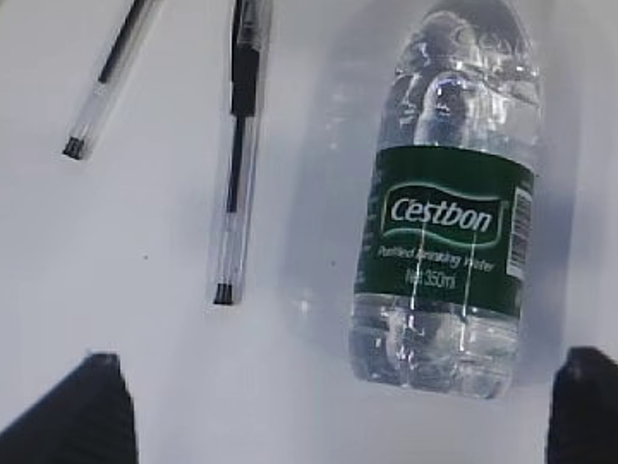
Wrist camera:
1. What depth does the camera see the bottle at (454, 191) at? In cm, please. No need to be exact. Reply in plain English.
The bottle at (454, 191) sits 28 cm from the camera.
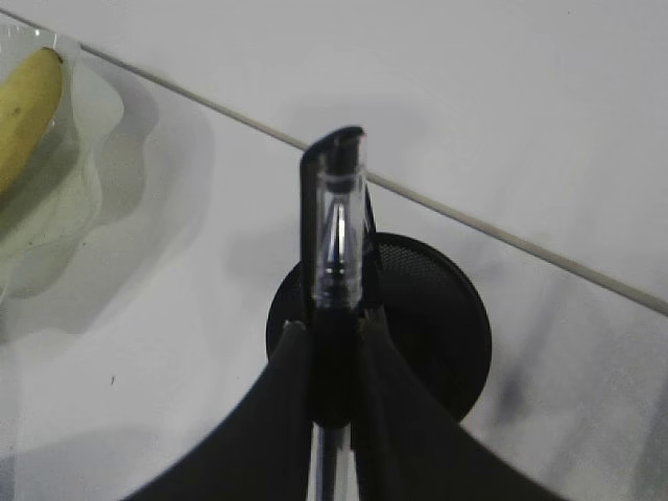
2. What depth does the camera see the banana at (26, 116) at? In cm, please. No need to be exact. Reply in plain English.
The banana at (26, 116) sits 32 cm from the camera.
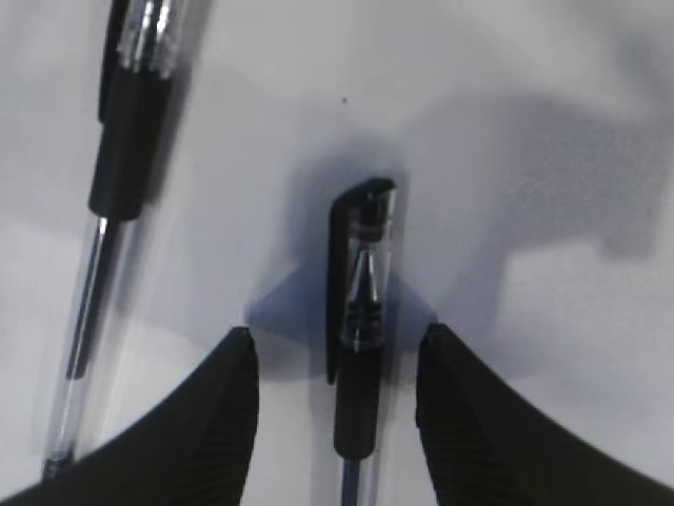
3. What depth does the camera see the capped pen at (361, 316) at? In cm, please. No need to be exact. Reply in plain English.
The capped pen at (361, 316) sits 11 cm from the camera.
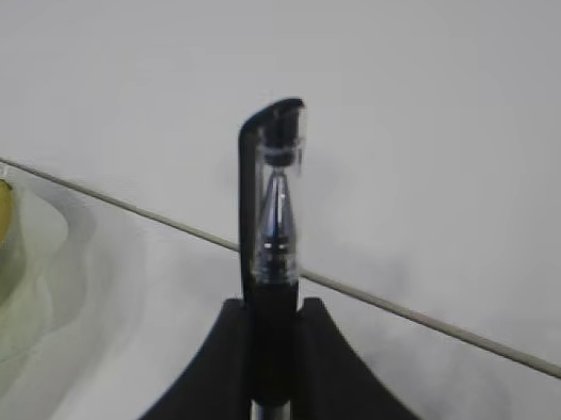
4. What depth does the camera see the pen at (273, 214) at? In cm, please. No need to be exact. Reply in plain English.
The pen at (273, 214) sits 10 cm from the camera.
